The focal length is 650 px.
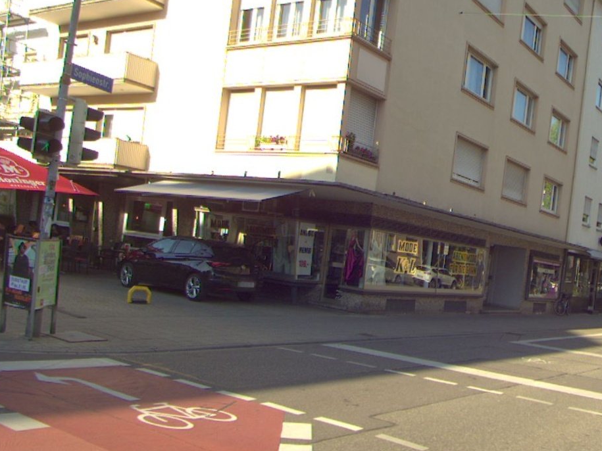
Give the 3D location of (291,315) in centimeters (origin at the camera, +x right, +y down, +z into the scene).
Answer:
(-20, 203, 1548)

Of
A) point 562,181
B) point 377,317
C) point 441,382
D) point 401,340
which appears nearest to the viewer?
point 441,382

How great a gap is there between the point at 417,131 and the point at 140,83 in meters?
10.2

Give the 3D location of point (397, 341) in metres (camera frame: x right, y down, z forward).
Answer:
(1.98, 2.30, 13.18)

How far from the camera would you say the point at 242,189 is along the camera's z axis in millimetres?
16590

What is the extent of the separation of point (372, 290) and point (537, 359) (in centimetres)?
571

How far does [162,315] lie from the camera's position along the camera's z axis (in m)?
13.0

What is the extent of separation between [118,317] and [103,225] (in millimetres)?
12734

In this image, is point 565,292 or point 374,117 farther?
point 565,292

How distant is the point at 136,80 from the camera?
924 inches

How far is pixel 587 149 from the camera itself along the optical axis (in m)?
29.0

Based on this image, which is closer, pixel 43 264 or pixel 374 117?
pixel 43 264

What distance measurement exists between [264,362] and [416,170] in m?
10.5

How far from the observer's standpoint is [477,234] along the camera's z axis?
70.1 ft

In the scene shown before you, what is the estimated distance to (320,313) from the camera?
16.6 meters

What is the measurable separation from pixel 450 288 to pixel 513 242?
14.7 feet

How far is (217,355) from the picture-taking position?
9.60m

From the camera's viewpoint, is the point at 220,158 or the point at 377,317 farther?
the point at 220,158

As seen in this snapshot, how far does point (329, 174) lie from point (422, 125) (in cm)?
398

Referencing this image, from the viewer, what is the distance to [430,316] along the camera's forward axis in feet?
62.8

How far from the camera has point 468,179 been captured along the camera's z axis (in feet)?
68.9

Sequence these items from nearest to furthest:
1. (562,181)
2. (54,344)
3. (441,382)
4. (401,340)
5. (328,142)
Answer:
(441,382), (54,344), (401,340), (328,142), (562,181)

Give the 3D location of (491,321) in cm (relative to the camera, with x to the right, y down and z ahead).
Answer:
(614, 299, 2030)
